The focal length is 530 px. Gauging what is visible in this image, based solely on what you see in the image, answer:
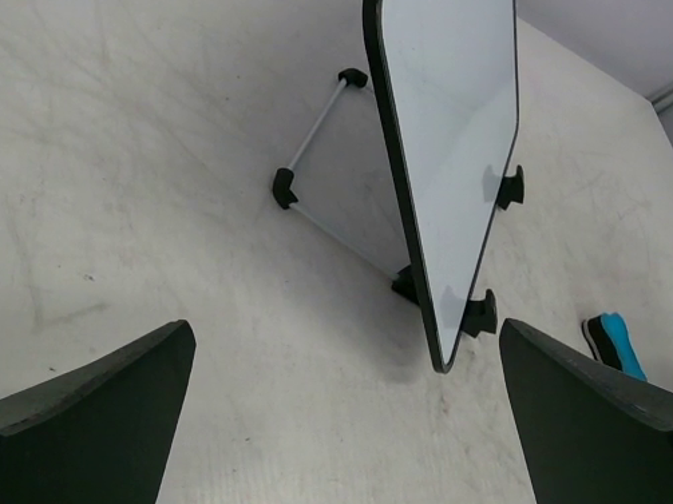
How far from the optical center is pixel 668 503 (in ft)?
0.228

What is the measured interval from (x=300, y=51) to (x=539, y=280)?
0.266 m

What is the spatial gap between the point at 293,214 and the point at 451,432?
161 millimetres

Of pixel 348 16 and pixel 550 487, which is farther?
pixel 348 16

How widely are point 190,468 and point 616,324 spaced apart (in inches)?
14.47

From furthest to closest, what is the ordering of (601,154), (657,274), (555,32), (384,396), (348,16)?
(555,32), (601,154), (657,274), (348,16), (384,396)

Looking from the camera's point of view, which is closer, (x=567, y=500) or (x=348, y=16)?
(x=567, y=500)

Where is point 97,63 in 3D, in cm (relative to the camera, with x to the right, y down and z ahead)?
(-12.9, -10.1, 28.8)

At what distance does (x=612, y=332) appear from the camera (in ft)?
1.393

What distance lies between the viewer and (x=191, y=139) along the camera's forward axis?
11.81 inches

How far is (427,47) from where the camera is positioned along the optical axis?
21.9 cm

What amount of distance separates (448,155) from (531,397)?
160mm

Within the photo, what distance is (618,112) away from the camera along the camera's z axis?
0.764 m

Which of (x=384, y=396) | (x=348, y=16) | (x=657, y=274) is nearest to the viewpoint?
(x=384, y=396)

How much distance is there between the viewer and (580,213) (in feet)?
1.769

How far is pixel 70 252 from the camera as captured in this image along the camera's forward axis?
0.234 meters

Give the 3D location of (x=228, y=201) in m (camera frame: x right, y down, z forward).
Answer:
(-0.060, -0.028, 0.295)

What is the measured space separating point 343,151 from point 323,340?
0.473 feet

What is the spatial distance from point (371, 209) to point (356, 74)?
119 mm

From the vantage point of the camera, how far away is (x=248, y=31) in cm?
37.0

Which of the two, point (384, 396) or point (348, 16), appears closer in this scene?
point (384, 396)

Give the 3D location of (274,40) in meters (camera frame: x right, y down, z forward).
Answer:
(-0.044, -0.151, 0.382)

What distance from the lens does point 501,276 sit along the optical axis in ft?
1.333
